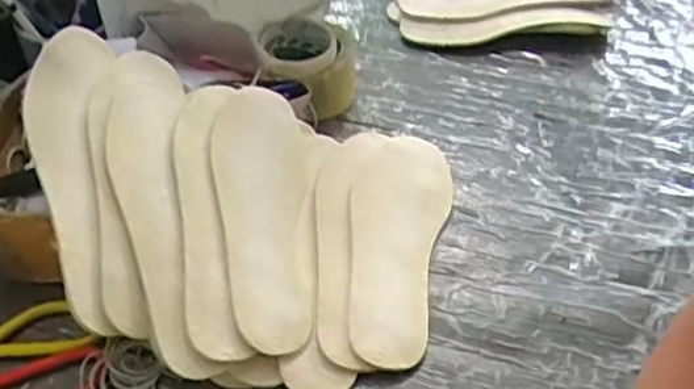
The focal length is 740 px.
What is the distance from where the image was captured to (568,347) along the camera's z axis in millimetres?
597

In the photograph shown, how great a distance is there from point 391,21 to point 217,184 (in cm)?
37.8

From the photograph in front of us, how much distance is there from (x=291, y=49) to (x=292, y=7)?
50mm

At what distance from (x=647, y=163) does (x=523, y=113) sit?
0.14 metres

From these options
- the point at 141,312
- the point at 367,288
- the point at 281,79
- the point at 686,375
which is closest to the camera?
the point at 686,375

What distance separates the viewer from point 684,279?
63.7cm

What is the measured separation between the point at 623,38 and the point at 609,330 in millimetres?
431

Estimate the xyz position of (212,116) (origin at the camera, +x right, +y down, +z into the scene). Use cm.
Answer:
(-11.9, -6.9, 64.9)

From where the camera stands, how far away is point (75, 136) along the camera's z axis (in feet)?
1.91

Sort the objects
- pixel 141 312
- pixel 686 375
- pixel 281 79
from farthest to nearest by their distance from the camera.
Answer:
pixel 281 79, pixel 141 312, pixel 686 375

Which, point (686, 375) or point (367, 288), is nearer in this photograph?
point (686, 375)

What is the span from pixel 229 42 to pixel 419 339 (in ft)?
1.23

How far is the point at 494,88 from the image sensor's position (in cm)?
82.1

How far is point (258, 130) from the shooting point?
66.8 cm

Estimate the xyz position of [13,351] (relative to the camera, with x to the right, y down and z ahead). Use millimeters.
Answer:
(-265, 125, 587)

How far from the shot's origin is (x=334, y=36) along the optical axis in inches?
30.49

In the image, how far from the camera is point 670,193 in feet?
2.35

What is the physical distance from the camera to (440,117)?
795 millimetres

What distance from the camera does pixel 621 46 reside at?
881 millimetres

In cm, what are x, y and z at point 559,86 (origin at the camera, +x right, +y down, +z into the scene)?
(23.6, -12.1, 82.2)

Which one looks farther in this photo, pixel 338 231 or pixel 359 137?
pixel 359 137

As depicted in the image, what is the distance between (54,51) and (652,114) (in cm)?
59.9

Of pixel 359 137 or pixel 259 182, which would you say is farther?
pixel 359 137
